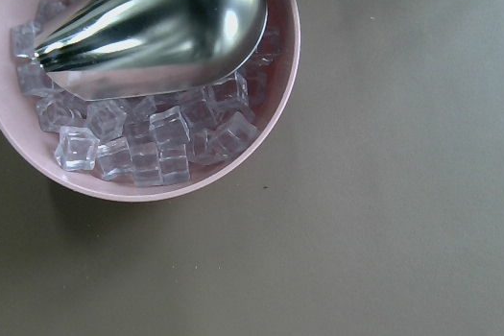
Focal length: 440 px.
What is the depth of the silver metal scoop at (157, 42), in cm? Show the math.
Physical size ≈ 14.1 cm
Edge pixels: (36, 42), (257, 42)
Size in the image = 257 - 36 = 221 px
Distance from the camera = focal length * physical size / size in the image = 440 * 14.1 / 221 = 28.1 cm
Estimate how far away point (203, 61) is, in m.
0.26
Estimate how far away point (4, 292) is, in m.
0.36
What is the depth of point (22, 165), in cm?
36.5
